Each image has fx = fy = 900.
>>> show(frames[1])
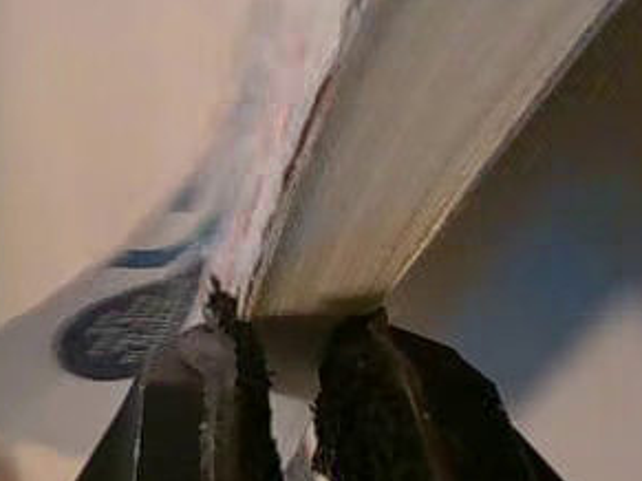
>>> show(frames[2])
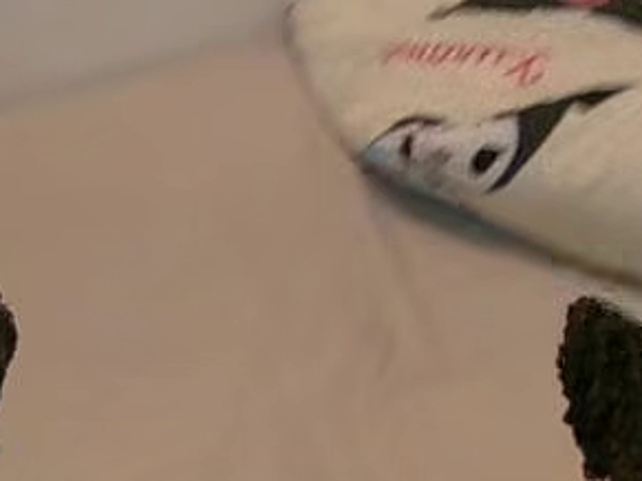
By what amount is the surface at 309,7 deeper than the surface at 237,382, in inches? 13.7 inches
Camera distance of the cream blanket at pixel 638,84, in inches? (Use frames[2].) 23.7 inches
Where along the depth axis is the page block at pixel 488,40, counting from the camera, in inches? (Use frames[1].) 2.8 inches
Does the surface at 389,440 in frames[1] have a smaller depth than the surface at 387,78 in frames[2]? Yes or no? yes
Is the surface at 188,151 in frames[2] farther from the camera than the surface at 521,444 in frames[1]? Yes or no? yes
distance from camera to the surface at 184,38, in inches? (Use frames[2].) 38.4 inches
